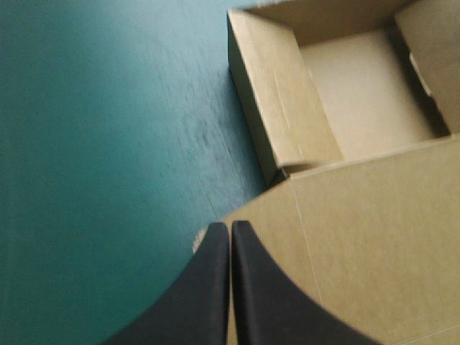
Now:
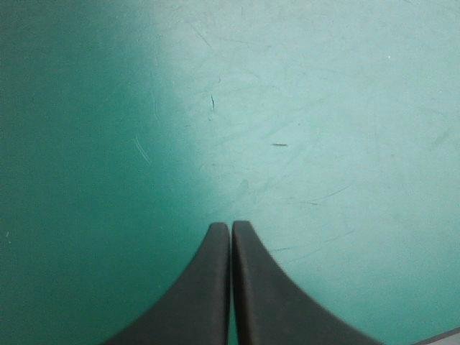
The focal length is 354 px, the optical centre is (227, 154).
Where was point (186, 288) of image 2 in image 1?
on the gripper
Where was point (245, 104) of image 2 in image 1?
hidden
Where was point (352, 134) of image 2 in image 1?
hidden
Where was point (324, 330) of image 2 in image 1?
on the gripper
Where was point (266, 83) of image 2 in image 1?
hidden
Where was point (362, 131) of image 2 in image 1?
hidden
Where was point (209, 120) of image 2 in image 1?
hidden
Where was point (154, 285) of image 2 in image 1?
out of view
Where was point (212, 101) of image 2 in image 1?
hidden
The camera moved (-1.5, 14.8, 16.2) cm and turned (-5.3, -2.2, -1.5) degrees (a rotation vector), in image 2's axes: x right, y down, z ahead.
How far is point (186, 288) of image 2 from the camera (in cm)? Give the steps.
Match in image 1: it moves with the camera, so can't triangulate
Depth ≈ 7.8 cm
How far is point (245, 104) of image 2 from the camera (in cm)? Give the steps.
Match in image 1: hidden, so can't triangulate
Depth ≈ 21.9 cm
